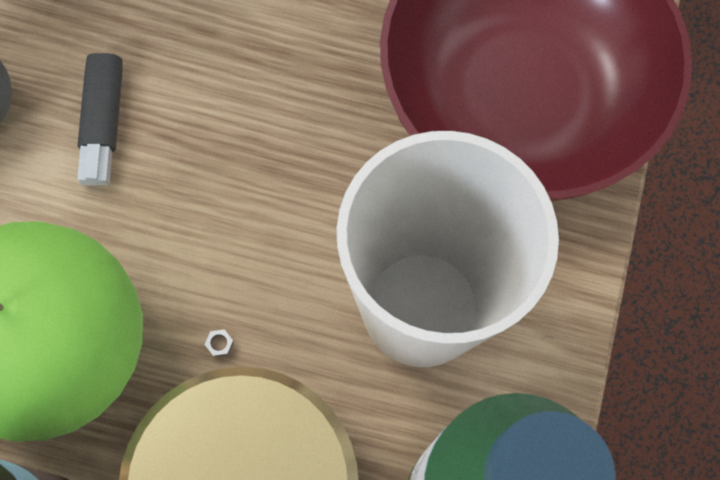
Please report the distance between the lens and the spot at pixel x=523, y=22.
A. 26.5 cm
B. 45.0 cm

B

Estimate the distance that separates the spot at pixel x=24, y=214 and the cup at x=445, y=244.
A. 17.3 cm
B. 32.5 cm

A

Need depth of the nut at x=215, y=335 from the camera.
A. 81.2 cm
B. 40.7 cm
C. 57.5 cm

B

Distance of the bowl at x=543, y=80 from the lens?
A. 44.2 cm
B. 93.1 cm

A

